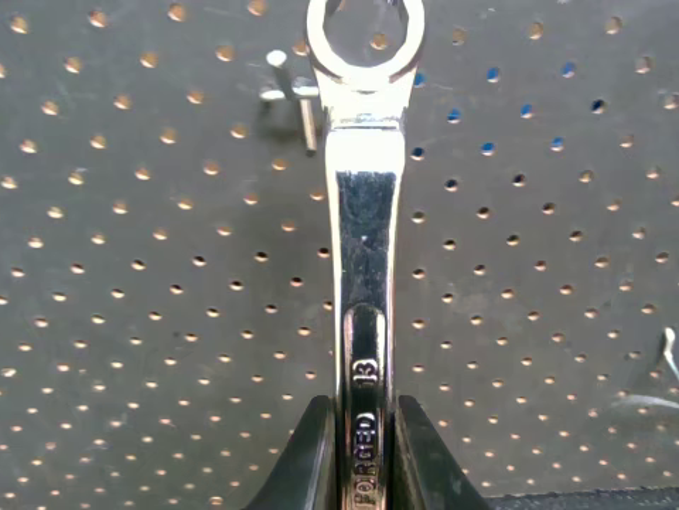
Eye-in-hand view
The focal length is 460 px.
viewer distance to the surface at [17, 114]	17 centimeters
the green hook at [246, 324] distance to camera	No green hook visible
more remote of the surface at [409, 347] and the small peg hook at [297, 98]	The surface at [409, 347]
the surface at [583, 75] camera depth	16 centimeters
